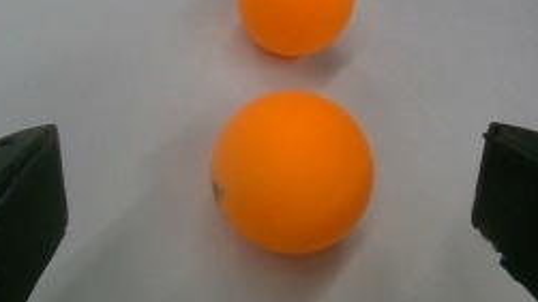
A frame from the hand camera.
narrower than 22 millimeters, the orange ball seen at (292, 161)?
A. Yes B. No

B

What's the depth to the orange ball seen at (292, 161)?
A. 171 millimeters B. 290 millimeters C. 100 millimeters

C

